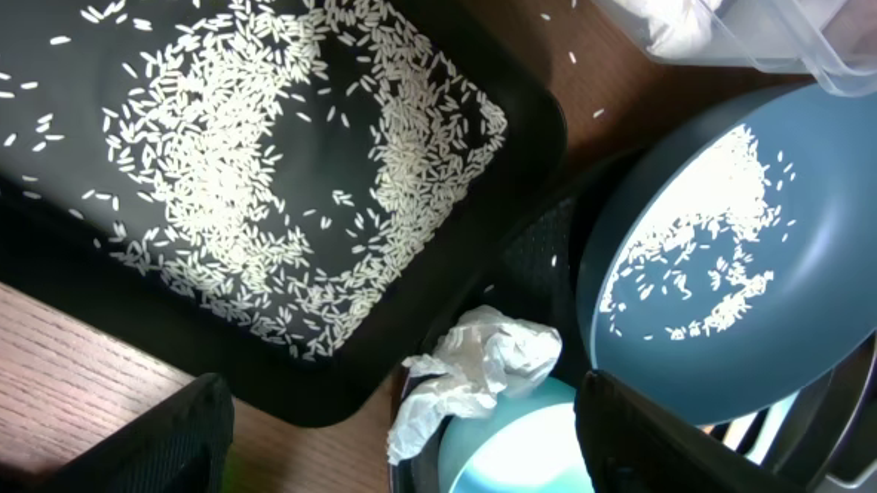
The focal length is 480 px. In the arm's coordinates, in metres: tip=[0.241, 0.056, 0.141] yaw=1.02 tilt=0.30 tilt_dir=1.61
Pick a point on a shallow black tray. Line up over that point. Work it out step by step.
Shallow black tray: at (18, 239)
Going straight down, the gripper lands at: (326, 213)
Gap right in the picture ≈ -0.126 m
Gap up in the picture ≈ -0.002 m
Picture right, in the arm's axes = (cos(yaw), sin(yaw)) = (cos(1.02), sin(1.02)) = (0.523, 0.852)
Picture up, in the arm's axes = (-sin(yaw), cos(yaw)) = (-0.852, 0.523)
Move = gap right * picture right + gap up * picture up = -0.126 * (0.523, 0.852) + (-0.002) * (-0.852, 0.523) = (-0.064, -0.108) m
Target = tip + move = (0.241, 0.056) + (-0.064, -0.108) = (0.177, -0.052) m
Distance to move = sqrt((-0.064)^2 + (-0.108)^2) = 0.126 m
Lined up before the move (within 0.02 m)? 0.126 >= 0.02, so no
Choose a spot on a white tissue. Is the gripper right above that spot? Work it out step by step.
White tissue: at (496, 354)
Going straight down, the gripper lands at: (326, 213)
Gap right in the picture ≈ 0.078 m
Gap up in the picture ≈ -0.068 m
Picture right, in the arm's axes = (cos(yaw), sin(yaw)) = (cos(1.02), sin(1.02)) = (0.523, 0.852)
Picture up, in the arm's axes = (-sin(yaw), cos(yaw)) = (-0.852, 0.523)
Move = gap right * picture right + gap up * picture up = 0.078 * (0.523, 0.852) + (-0.068) * (-0.852, 0.523) = (0.099, 0.031) m
Target = tip + move = (0.241, 0.056) + (0.099, 0.031) = (0.340, 0.087) m
Distance to move = sqrt(0.099^2 + 0.031^2) = 0.104 m
Lined up (within 0.02 m)? 0.104 >= 0.02, so no
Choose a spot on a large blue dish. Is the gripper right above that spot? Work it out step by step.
Large blue dish: at (714, 379)
Going straight down, the gripper lands at: (326, 213)
Gap right in the picture ≈ 0.234 m
Gap up in the picture ≈ -0.114 m
Picture right, in the arm's axes = (cos(yaw), sin(yaw)) = (cos(1.02), sin(1.02)) = (0.523, 0.852)
Picture up, in the arm's axes = (-sin(yaw), cos(yaw)) = (-0.852, 0.523)
Move = gap right * picture right + gap up * picture up = 0.234 * (0.523, 0.852) + (-0.114) * (-0.852, 0.523) = (0.220, 0.140) m
Target = tip + move = (0.241, 0.056) + (0.220, 0.140) = (0.461, 0.196) m
Distance to move = sqrt(0.220^2 + 0.140^2) = 0.261 m
Lined up (within 0.02 m)? 0.261 >= 0.02, so no
